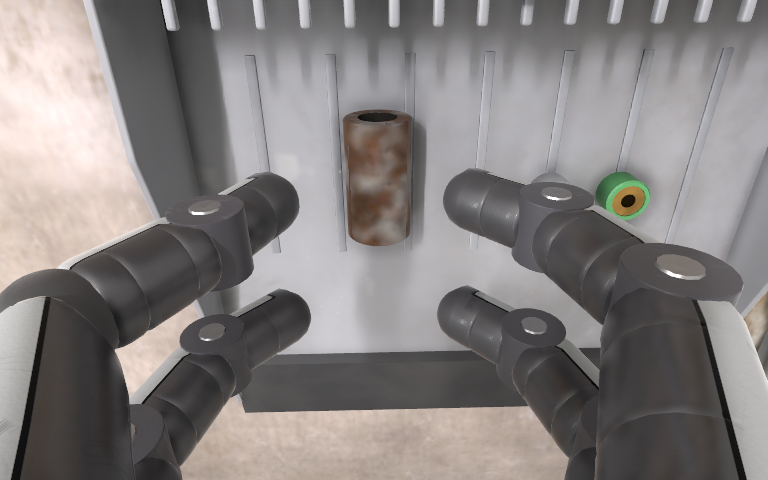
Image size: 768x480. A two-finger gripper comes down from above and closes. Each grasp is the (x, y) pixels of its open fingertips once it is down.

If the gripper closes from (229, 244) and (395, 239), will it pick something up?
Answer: No

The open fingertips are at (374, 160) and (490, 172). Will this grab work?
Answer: No

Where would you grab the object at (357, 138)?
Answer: [[319, 170], [435, 169]]

